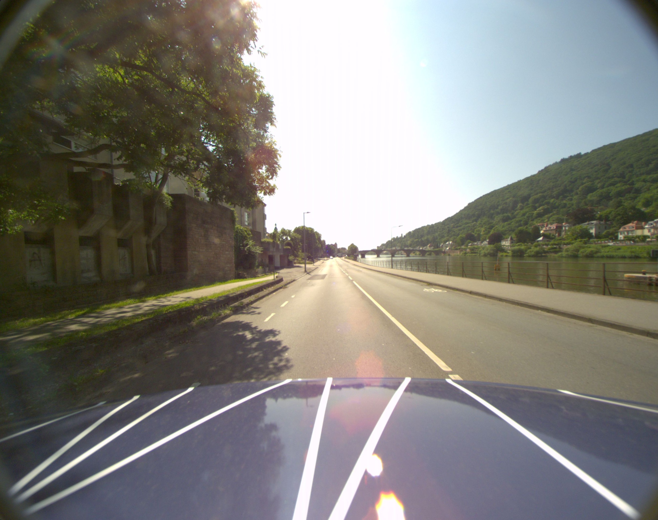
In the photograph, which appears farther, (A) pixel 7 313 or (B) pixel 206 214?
(B) pixel 206 214

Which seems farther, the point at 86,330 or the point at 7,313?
the point at 7,313

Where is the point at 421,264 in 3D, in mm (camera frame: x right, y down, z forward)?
(8883, 238, 22463)

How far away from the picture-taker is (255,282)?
1627 cm

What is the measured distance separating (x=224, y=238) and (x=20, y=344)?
42.9 feet

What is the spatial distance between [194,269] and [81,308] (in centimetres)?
600

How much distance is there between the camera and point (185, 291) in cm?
1114

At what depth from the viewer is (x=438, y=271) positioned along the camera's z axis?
19219 millimetres

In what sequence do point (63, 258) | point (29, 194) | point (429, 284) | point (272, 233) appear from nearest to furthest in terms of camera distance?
point (29, 194) < point (63, 258) < point (429, 284) < point (272, 233)

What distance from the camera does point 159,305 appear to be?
7844 millimetres

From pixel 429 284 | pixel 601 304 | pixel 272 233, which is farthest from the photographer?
pixel 272 233

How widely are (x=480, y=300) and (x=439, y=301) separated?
179cm

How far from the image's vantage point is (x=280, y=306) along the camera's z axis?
887 cm

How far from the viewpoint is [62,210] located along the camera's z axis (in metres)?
6.04

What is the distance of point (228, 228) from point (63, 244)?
1009 cm

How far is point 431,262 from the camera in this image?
66.4 ft

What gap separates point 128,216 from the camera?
931 cm

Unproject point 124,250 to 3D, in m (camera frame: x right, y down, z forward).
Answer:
(-8.83, -0.51, 9.91)

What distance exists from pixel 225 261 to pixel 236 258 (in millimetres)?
4035

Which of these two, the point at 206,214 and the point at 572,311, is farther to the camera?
the point at 206,214

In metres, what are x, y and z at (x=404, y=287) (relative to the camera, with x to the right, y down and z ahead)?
(4.35, 1.46, 13.58)

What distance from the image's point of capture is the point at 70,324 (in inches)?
217

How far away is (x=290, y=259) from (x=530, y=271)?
46.7 metres
